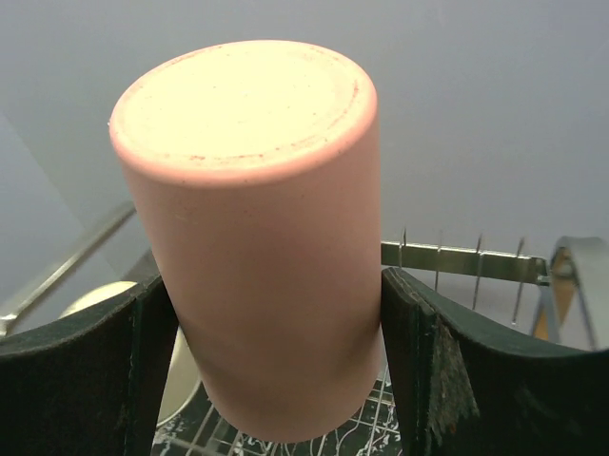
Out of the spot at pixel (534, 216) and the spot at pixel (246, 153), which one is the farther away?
the spot at pixel (534, 216)
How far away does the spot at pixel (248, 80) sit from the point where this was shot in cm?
9.2 cm
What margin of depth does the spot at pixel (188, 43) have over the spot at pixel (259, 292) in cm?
31.8 cm
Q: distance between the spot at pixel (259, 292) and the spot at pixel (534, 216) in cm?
36.3 cm
